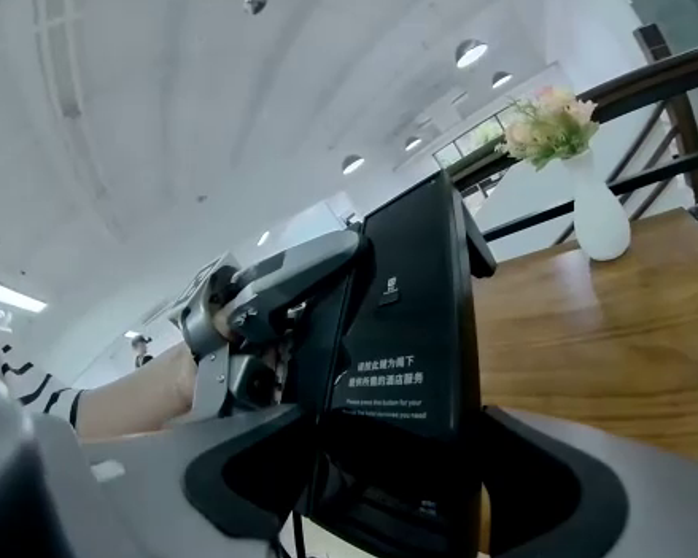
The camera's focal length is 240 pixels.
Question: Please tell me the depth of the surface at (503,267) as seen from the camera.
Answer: It's about 72.5 centimeters away.

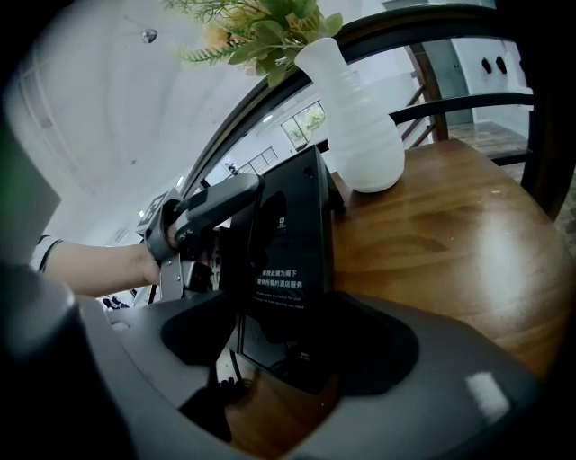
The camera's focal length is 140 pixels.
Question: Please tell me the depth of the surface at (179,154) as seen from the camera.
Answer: It's about 464.3 centimeters away.

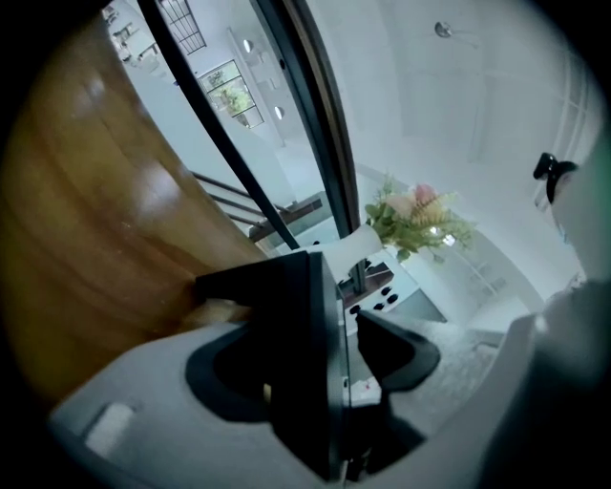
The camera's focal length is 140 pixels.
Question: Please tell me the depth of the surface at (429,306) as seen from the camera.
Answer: It's about 291.7 centimeters away.

